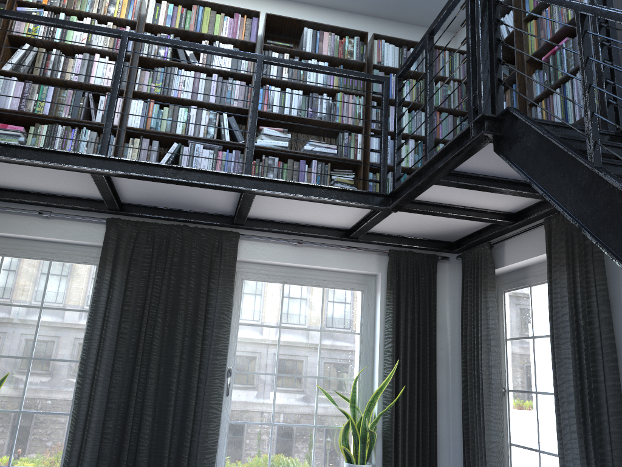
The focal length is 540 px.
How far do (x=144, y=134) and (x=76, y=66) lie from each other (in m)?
0.69

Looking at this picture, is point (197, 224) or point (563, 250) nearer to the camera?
point (563, 250)

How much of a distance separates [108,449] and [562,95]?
3.25 m

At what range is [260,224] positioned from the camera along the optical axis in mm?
4059

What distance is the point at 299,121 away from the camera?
13.7 ft

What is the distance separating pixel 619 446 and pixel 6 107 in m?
4.11

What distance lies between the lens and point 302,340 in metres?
4.09

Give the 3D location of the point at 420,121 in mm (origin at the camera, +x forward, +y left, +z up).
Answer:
(4347, -885, 731)

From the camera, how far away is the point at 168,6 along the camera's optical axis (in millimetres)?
4160

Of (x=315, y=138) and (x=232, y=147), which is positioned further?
(x=315, y=138)

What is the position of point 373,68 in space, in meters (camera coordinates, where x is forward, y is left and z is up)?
(4.43, -0.52, 1.18)

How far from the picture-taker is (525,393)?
11.5ft

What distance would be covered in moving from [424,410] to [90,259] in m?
2.66

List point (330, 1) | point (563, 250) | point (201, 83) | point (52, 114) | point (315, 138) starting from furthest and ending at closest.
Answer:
point (330, 1), point (315, 138), point (201, 83), point (52, 114), point (563, 250)

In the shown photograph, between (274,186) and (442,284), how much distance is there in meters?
1.81

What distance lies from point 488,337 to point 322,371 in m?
1.24

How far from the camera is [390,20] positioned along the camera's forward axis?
4.88m

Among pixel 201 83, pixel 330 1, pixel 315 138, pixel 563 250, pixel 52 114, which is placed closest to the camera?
pixel 563 250

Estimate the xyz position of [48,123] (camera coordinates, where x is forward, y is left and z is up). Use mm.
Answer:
(3814, 1858, 628)

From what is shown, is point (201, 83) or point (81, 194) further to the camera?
point (201, 83)

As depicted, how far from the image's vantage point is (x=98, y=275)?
3706 mm

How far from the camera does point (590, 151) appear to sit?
5.64ft

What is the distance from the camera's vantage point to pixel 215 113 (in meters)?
3.99
